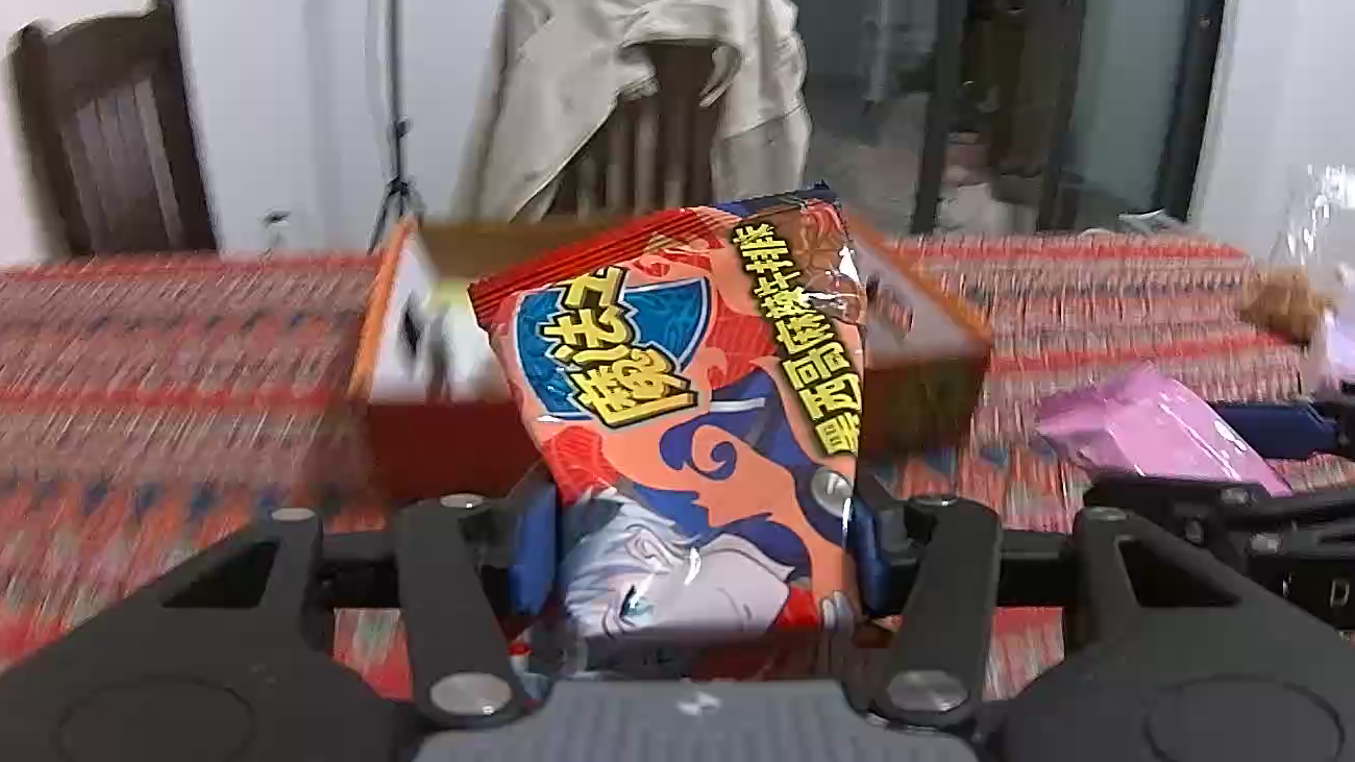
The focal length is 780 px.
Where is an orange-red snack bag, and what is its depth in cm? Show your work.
Position in the image: (682, 360)
Edges: (553, 475), (861, 390)
Apparent size = sqrt((861 - 553)**2 + (475 - 390)**2) = 320 px
Physical size ~ 5.2 cm
Depth = focal length * physical size / apparent size = 780 * 5.2 / 320 = 12.7 cm
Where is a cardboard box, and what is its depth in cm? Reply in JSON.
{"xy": [426, 435], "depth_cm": 33.5}
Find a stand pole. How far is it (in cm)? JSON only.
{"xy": [397, 190], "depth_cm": 168.7}
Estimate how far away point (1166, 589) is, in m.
0.077
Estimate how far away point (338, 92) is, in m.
1.734
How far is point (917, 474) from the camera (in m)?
0.402
